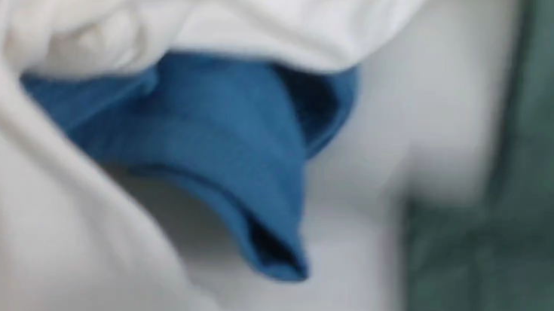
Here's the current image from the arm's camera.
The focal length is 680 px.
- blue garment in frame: yes
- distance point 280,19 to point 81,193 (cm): 5.7
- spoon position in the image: no spoon visible
